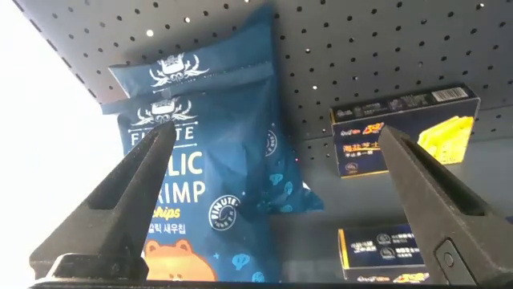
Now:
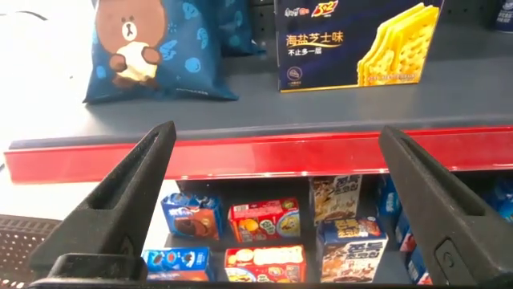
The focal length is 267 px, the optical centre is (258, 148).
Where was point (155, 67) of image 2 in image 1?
out of view
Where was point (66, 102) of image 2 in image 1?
out of view
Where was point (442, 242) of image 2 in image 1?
on the gripper
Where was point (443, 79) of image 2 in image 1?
out of view
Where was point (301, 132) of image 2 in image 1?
out of view
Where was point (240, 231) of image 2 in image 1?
out of view
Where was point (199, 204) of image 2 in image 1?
out of view
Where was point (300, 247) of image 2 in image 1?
out of view
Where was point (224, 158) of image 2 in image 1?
out of view
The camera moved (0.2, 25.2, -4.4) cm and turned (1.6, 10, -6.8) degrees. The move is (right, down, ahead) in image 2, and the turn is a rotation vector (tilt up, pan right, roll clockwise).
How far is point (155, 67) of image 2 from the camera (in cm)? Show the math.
In image 1: out of view, so can't triangulate
Depth by eye: about 28.7 cm
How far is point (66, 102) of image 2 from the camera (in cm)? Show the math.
In image 1: out of view, so can't triangulate
Depth by eye: about 35.2 cm
